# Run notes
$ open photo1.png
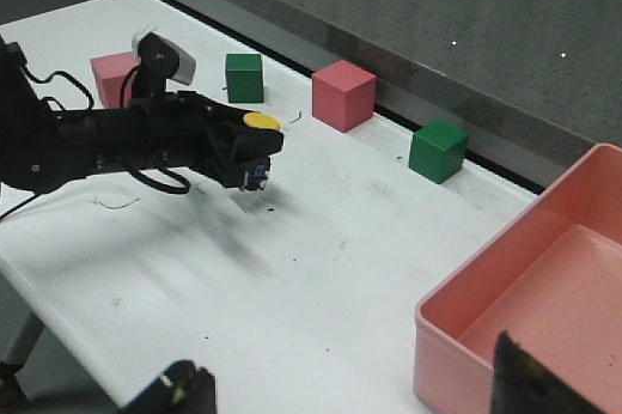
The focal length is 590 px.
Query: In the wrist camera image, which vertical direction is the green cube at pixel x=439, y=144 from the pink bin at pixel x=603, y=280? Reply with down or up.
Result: up
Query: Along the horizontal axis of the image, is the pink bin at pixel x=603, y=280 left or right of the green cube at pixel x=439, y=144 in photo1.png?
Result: right
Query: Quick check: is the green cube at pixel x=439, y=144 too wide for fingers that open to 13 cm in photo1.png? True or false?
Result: false
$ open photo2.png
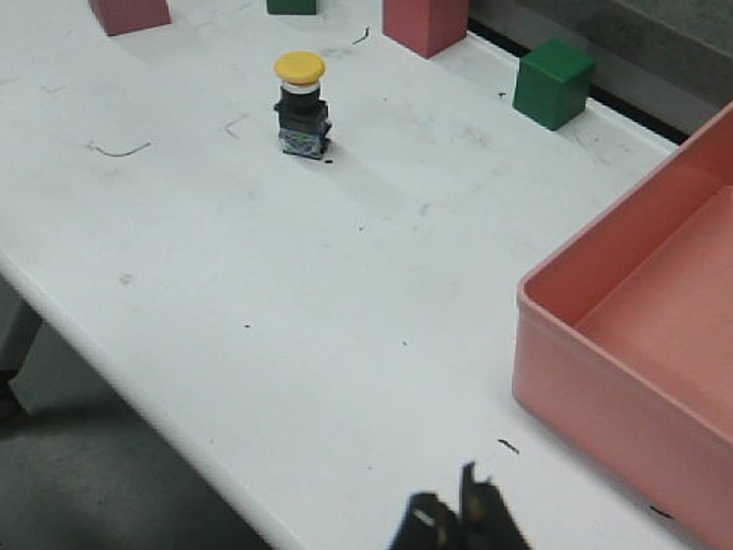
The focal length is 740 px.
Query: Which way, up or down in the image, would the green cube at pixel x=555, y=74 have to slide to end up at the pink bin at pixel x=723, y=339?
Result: down
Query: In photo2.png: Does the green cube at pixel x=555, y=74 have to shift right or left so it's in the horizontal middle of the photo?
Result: left
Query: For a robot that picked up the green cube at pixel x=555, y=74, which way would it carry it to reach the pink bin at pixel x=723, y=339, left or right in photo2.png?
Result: right
